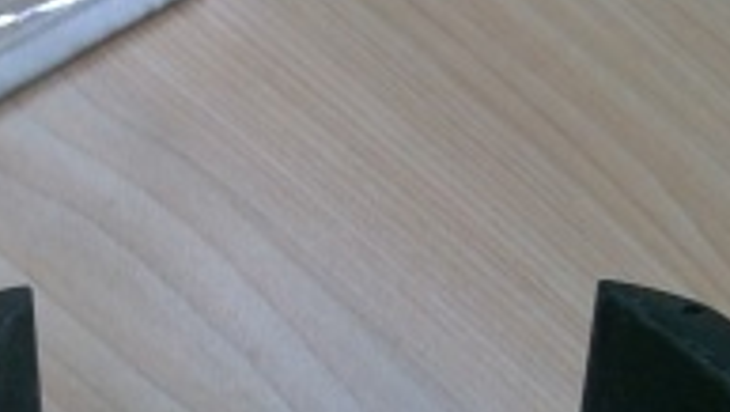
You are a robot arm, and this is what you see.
Compute the depth of the spot at 156,1 in camera coordinates. (in centimetres) Number only.
20.4
Checking: how far is the spot at 712,66 from my camera right now (centimetres)? Number only.
26.7
Which one is farther, camera-wise: the spot at 663,342 or the spot at 342,247?
spot at 342,247
Would you say the spot at 69,410 or the spot at 122,111 is farther from the camera?
spot at 122,111
I need the actual distance from the spot at 156,1 to the spot at 342,247, not the on-screen one. (in centimetres) Number only.
7.7
Depth of the spot at 406,338 from the viewer (centimetres)? Number only.
18.6
